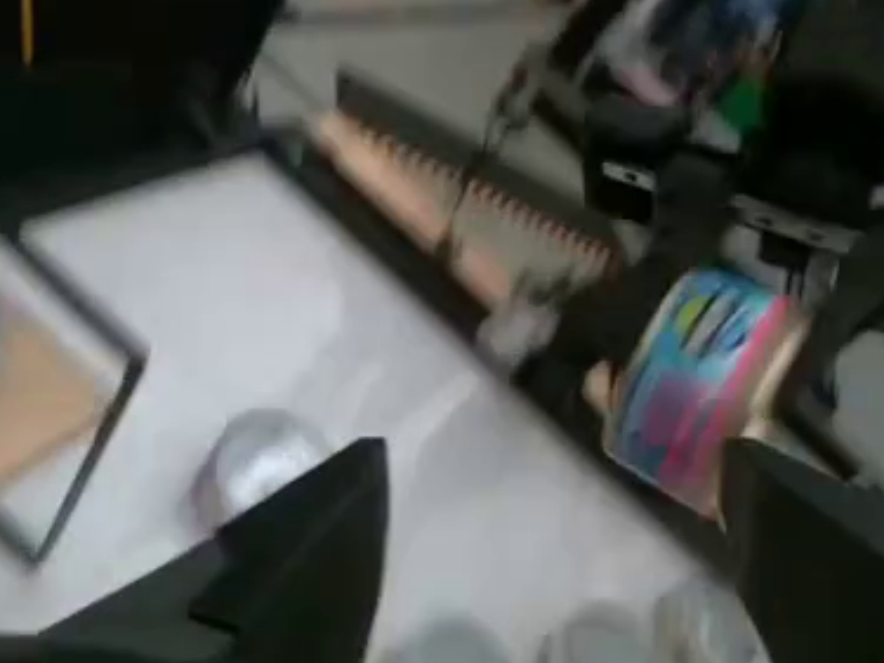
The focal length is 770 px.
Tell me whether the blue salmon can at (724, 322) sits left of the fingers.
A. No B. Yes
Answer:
A.
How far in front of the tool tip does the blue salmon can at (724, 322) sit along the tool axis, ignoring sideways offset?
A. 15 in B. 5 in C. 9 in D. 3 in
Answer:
B.
